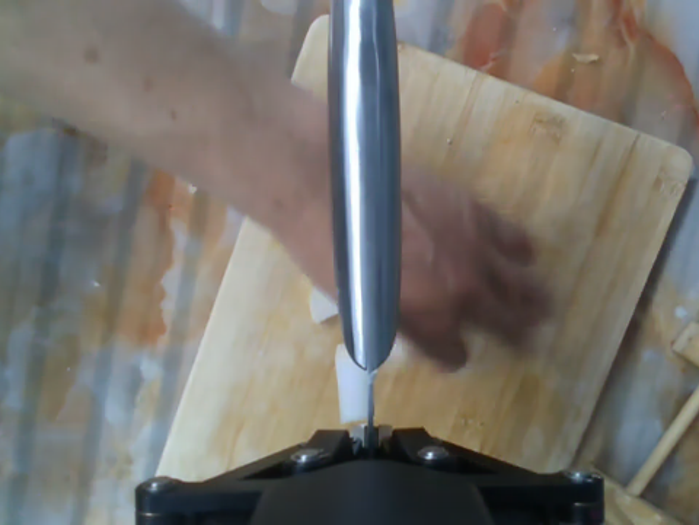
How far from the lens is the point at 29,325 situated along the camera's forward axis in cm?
40.5

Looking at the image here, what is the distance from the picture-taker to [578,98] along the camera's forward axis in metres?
0.386

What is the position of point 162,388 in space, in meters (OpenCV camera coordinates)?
(-0.114, 0.077, 0.409)

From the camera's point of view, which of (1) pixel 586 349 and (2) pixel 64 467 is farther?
(2) pixel 64 467

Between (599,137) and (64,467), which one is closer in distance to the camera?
(599,137)

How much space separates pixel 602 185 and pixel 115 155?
284 mm

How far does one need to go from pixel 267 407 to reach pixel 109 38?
0.231m

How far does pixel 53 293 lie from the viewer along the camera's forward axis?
0.403m

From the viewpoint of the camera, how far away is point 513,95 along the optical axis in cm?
37.1

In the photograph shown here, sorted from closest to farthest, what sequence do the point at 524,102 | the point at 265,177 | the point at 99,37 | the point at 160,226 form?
the point at 99,37 → the point at 265,177 → the point at 524,102 → the point at 160,226

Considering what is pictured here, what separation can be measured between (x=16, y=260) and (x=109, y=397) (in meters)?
0.098

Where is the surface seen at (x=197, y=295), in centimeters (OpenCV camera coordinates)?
(-9.2, 2.0, 40.3)

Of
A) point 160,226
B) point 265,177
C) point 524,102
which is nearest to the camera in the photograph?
point 265,177

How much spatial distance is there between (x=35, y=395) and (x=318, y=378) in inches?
6.75

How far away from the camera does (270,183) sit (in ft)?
0.853

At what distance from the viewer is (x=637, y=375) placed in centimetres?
40.7

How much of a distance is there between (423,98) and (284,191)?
144mm

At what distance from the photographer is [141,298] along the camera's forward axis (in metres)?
0.403

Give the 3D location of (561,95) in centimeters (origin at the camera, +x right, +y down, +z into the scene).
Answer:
(12.6, -9.9, 38.6)

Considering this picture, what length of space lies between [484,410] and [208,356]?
0.166 m

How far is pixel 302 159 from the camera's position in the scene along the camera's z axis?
0.261 m

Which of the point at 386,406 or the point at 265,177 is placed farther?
the point at 386,406

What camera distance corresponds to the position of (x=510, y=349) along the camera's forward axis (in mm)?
388
